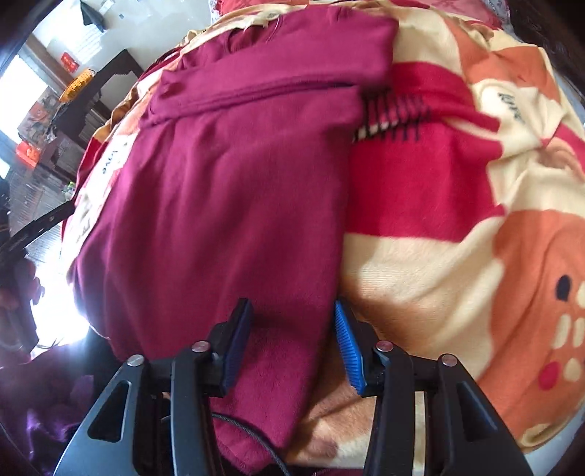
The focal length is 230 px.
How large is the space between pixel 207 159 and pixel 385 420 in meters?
0.22

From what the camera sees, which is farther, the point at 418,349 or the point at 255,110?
the point at 255,110

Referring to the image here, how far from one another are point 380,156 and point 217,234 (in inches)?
5.20

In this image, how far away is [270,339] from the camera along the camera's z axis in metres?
0.12

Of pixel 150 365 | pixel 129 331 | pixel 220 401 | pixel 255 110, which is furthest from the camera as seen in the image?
pixel 255 110

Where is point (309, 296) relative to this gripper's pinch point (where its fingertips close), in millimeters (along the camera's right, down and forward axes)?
(8, -9, -8)

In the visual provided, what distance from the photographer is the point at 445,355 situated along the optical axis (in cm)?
6.5

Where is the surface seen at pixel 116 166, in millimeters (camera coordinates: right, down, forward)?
(-315, -142, 291)

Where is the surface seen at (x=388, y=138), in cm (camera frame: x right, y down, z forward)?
(7.4, -8.3, 14.9)

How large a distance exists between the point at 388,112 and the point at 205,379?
212mm

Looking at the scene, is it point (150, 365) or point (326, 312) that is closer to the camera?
point (150, 365)

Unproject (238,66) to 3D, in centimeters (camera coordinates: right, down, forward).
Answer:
(-7.6, -25.1, 23.4)

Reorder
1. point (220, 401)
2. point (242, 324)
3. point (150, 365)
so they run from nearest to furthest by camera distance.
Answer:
point (150, 365) < point (242, 324) < point (220, 401)

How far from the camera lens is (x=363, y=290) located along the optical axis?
4.68 inches

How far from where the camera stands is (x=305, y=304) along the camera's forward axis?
120 mm

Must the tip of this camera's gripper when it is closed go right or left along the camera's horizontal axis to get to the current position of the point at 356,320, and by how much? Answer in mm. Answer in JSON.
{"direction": "right", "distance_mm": 27}

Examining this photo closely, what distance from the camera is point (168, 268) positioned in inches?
6.30

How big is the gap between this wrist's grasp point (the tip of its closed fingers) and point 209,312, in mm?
60

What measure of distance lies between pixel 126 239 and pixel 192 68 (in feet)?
1.06

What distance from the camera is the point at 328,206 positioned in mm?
135

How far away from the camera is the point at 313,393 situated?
0.352ft

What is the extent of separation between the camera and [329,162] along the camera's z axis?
144 millimetres

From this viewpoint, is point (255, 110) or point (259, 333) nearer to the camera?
point (259, 333)

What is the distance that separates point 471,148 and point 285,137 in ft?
0.49

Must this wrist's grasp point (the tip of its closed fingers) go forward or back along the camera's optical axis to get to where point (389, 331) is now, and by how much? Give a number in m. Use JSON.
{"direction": "back", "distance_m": 0.022}

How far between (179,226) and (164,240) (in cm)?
2.0

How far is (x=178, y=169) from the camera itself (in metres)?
0.20
